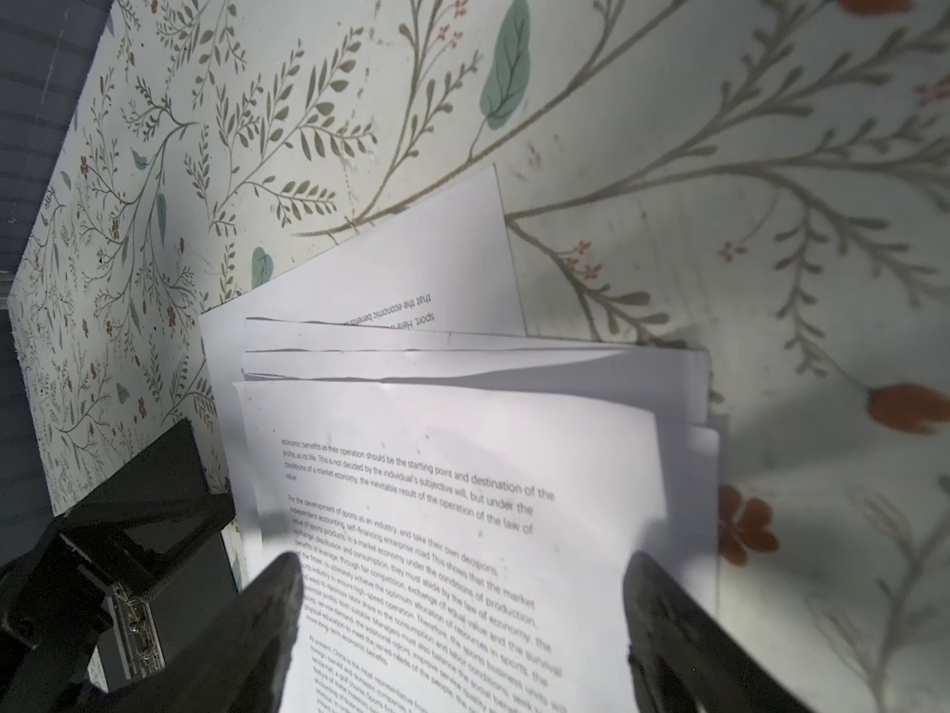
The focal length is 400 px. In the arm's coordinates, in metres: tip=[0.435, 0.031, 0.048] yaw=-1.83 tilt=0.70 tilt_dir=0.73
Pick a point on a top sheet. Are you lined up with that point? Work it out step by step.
Top sheet: at (438, 444)
Going straight down, the gripper lands at: (529, 509)
Gap right in the image ≈ -0.036 m
Gap up in the image ≈ 0.013 m
Image right, in the arm's axes = (cos(yaw), sin(yaw)) = (cos(-1.83), sin(-1.83)) = (-0.256, -0.967)
Image up, in the arm's axes = (-sin(yaw), cos(yaw)) = (0.967, -0.256)
Move = gap right × image right + gap up × image up = -0.036 × (-0.256, -0.967) + 0.013 × (0.967, -0.256) = (0.022, 0.031) m
Target = tip + move = (0.435, 0.031) + (0.022, 0.031) = (0.457, 0.062) m
Length of the move = √(0.022² + 0.031²) = 0.038 m
Lined up (within 0.02 m)? 0.038 ≥ 0.02, so no
